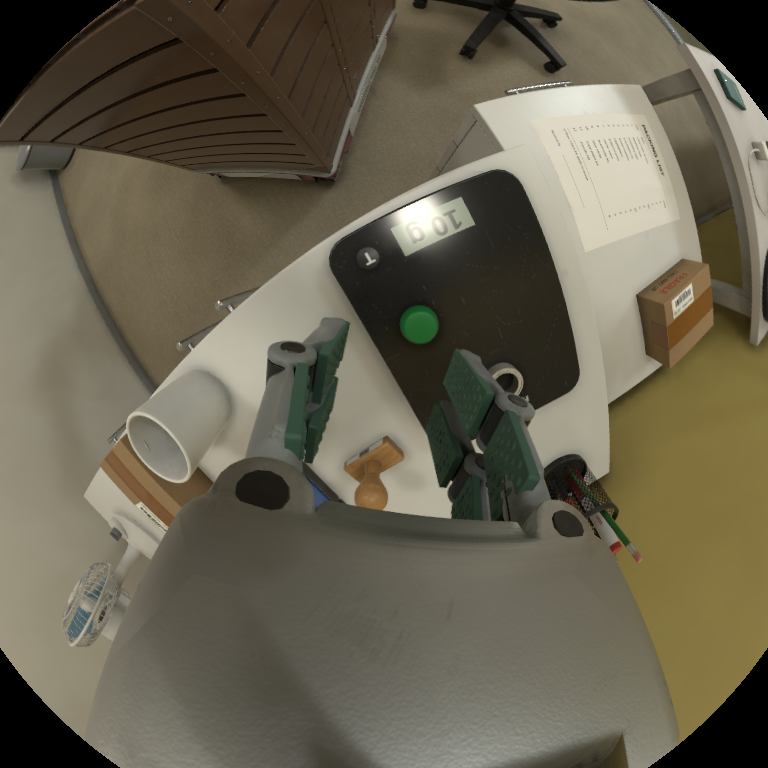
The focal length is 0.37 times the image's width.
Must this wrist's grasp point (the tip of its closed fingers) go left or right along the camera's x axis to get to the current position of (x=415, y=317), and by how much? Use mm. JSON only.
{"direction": "right", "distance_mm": 20}

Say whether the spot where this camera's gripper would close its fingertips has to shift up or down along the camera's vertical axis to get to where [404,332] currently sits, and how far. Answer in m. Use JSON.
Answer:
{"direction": "up", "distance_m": 0.044}

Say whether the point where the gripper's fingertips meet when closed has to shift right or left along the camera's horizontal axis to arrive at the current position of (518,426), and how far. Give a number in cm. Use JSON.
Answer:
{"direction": "right", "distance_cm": 3.7}

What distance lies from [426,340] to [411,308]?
0.03 metres

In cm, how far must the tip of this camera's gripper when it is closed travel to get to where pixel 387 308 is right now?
10.5

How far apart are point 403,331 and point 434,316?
0.03 m

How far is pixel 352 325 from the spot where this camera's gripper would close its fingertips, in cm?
12.5

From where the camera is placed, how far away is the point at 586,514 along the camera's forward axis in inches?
8.78

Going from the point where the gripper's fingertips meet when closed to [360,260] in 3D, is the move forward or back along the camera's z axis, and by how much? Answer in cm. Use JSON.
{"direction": "forward", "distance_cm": 6.5}

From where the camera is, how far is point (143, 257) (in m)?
0.82

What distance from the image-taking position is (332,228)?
2.701 ft

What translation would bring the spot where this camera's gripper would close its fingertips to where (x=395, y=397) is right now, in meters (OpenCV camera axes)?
(0.008, 0.008, 0.139)

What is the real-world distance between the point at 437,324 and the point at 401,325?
0.03 m

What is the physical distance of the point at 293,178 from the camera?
0.68 meters

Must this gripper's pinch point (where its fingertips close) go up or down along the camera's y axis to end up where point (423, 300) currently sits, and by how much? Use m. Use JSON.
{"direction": "up", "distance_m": 0.070}

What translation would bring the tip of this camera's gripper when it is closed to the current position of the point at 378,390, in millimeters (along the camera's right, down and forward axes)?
(-9, 1, 136)

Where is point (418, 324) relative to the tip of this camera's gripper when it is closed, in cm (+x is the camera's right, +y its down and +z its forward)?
(2.2, -5.0, 7.6)

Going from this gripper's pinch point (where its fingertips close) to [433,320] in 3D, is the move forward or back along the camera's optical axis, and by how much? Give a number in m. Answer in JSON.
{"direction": "forward", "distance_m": 0.074}

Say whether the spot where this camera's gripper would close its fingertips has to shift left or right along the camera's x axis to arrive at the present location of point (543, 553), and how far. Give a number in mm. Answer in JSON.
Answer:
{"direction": "right", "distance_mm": 22}

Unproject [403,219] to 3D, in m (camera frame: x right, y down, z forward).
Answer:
(0.014, -0.121, 0.182)
